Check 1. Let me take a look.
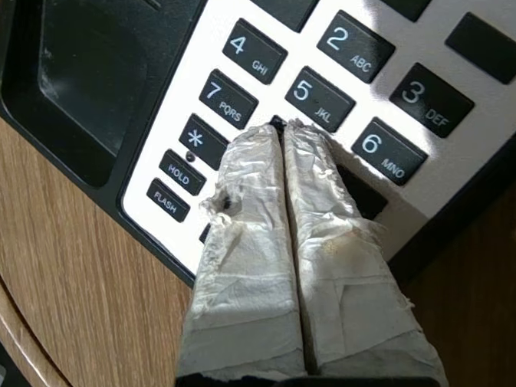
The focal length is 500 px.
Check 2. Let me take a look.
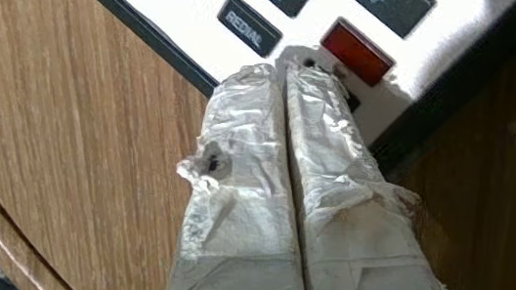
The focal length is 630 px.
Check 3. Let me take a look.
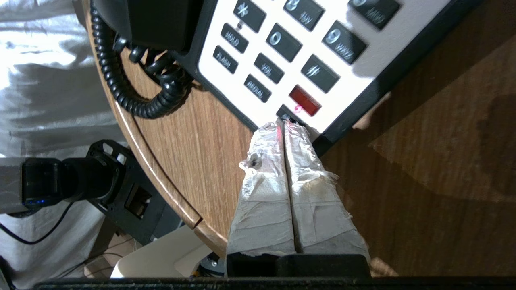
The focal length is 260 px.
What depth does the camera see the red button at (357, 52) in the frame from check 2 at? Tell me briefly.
128 mm or so.
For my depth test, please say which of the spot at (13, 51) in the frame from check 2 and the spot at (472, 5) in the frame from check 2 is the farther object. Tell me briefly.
The spot at (13, 51) in the frame from check 2.
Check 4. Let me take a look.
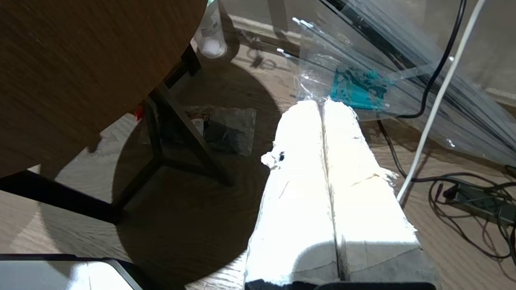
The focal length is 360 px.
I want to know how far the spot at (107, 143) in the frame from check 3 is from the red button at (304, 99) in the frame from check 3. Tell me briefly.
Best guess: 572 mm.
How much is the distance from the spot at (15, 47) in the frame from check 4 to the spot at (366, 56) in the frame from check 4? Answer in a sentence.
It's about 475 mm.
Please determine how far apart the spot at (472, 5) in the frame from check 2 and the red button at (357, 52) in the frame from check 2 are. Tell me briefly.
Roughly 24 mm in a straight line.
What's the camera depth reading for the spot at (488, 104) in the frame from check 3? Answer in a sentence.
It's 112 mm away.
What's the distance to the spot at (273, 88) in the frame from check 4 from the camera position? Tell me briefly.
Somewhere near 779 mm.
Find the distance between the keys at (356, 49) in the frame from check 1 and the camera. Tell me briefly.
108 mm.
